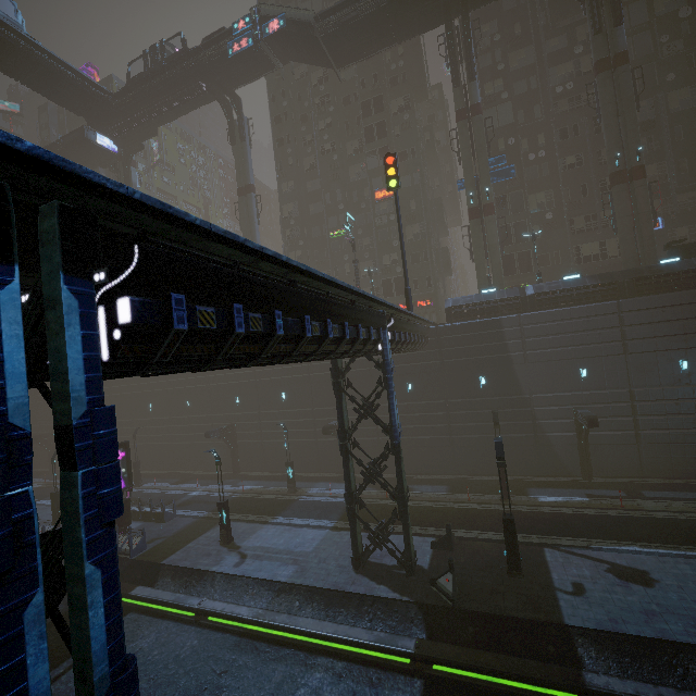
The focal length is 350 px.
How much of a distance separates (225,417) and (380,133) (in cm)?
3581

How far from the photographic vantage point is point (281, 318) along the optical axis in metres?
7.73

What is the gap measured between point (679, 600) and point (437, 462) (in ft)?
53.3

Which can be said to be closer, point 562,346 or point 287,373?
point 562,346

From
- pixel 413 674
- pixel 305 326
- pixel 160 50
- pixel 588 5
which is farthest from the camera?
pixel 160 50

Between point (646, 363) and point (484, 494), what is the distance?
13779 mm

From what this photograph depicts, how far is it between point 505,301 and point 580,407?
8.99 m

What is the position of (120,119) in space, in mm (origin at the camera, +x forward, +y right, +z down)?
(40969, -26822, -26950)

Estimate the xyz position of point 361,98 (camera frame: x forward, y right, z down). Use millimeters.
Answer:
(40375, 1577, -28956)

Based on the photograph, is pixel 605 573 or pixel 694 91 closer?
pixel 605 573

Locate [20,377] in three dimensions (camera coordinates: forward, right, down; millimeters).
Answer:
(3381, -3185, 291)

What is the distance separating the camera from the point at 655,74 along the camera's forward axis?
31.7m

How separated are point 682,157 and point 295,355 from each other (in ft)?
136

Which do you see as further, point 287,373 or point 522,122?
point 522,122

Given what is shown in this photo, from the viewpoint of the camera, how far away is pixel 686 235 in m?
30.9

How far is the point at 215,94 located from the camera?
125ft

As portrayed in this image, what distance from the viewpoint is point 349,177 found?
140 feet

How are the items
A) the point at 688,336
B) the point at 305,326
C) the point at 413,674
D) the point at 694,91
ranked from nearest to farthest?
the point at 305,326, the point at 413,674, the point at 688,336, the point at 694,91

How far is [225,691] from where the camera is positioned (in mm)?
12203

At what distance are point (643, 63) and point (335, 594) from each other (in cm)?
4878

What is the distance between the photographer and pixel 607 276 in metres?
24.4

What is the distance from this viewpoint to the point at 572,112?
33.9 m

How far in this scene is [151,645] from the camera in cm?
1472
